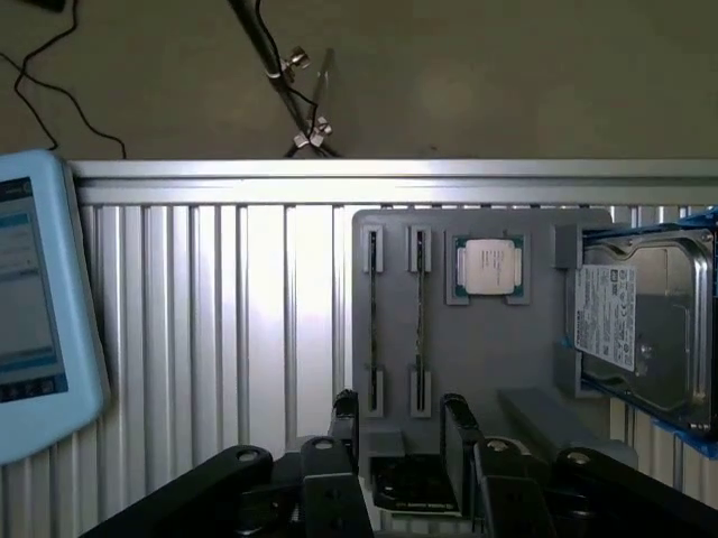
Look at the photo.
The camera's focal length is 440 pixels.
> Compute the depth of pixel x=38, y=430 in camera coordinates.
A: 198 mm B: 859 mm C: 323 mm D: 527 mm
C
> What depth does the camera see pixel x=343, y=328 at?
A: 360 mm B: 600 mm C: 216 mm D: 1000 mm
A
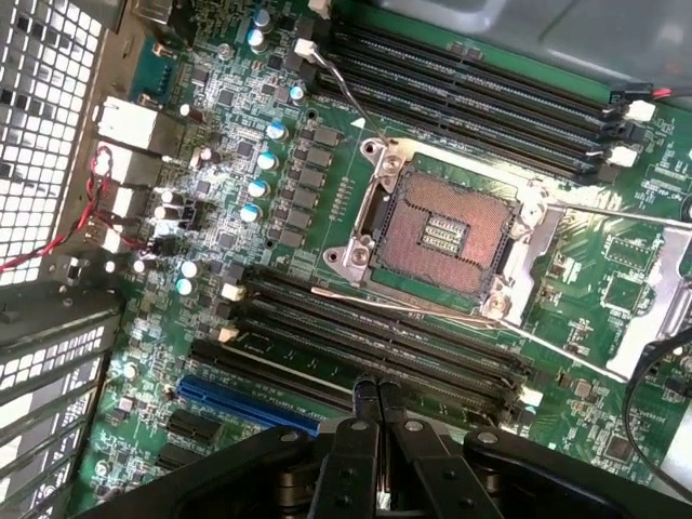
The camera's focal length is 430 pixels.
> Compute the depth of pixel x=74, y=178 in camera coordinates.
A: 275 mm B: 182 mm
B
> What depth does the camera see pixel x=24, y=319 at?
A: 666 mm B: 169 mm C: 85 mm D: 335 mm
B
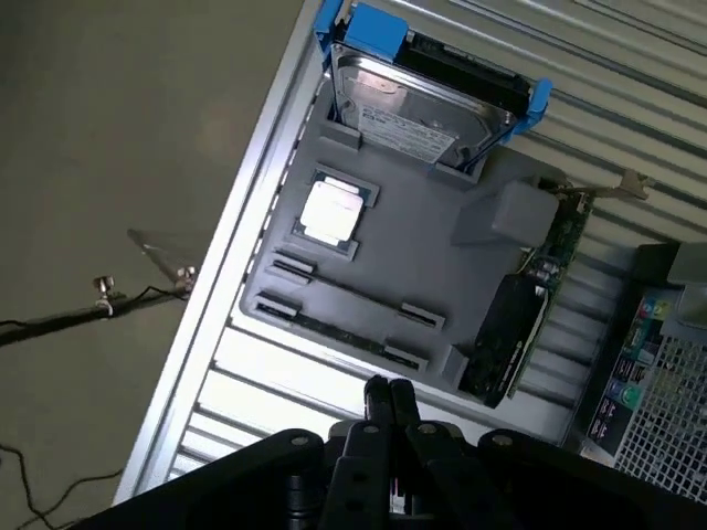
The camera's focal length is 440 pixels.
> Compute the depth of pixel x=410, y=119 in camera coordinates.
A: 130 mm B: 257 mm C: 93 mm D: 183 mm
B
> What depth does the camera see pixel x=166, y=335 at?
A: 1225 mm B: 1884 mm C: 2899 mm
A
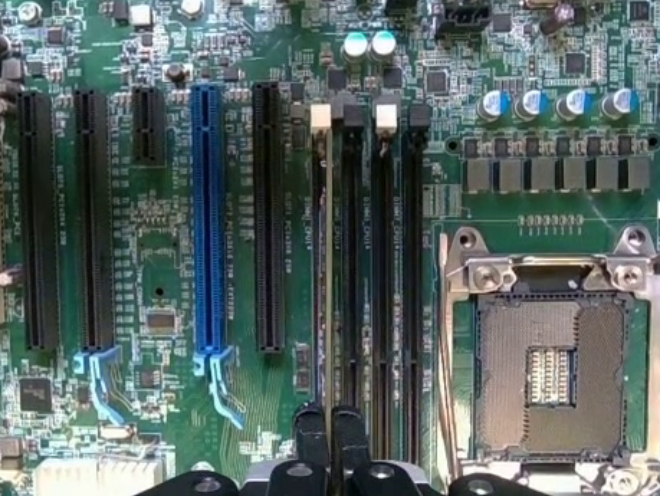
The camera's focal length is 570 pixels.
> Compute the depth of pixel x=243, y=36 in camera coordinates.
A: 194 mm B: 115 mm
A
> What depth does the camera see pixel x=626, y=15 at?
A: 198 mm B: 282 mm
A
